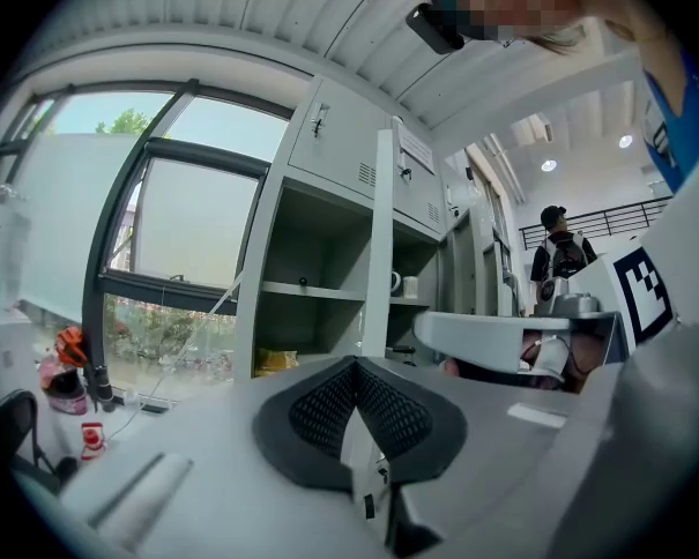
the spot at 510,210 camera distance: 4074 mm
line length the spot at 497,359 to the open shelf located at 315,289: 348 mm
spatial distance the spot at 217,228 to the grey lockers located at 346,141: 922 mm
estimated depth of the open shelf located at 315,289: 384 mm
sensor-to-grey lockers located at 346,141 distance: 394 mm
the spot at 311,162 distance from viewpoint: 342 mm
